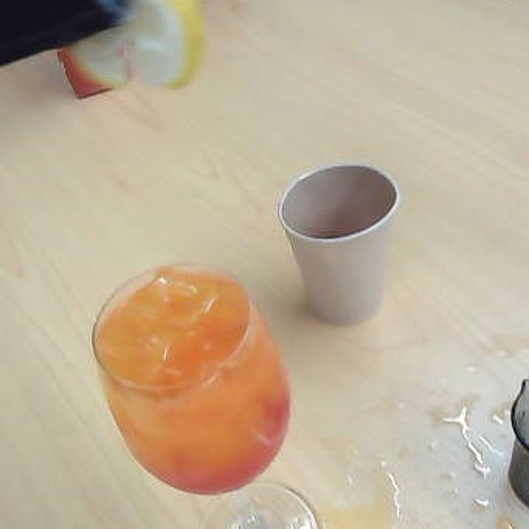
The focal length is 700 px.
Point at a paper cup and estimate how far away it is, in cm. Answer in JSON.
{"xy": [338, 241], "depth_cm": 43.2}
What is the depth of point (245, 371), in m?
0.261
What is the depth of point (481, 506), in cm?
40.7
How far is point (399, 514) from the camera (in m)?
0.415
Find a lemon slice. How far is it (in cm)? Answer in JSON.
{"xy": [154, 38], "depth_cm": 22.9}
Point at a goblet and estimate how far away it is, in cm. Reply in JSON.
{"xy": [194, 380], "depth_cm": 25.4}
